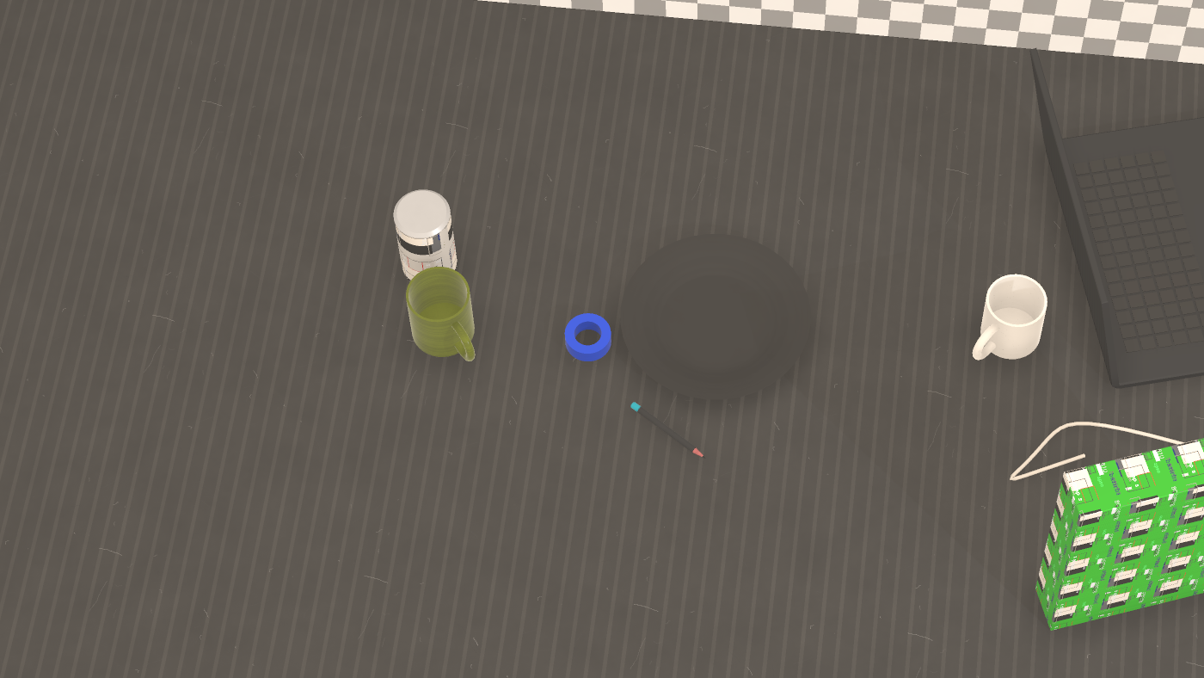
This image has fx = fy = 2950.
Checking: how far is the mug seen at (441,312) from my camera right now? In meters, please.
roughly 3.49m
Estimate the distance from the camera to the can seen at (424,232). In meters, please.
roughly 3.40m
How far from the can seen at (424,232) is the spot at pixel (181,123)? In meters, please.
roughly 0.41m
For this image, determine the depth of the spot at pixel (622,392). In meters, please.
roughly 3.43m
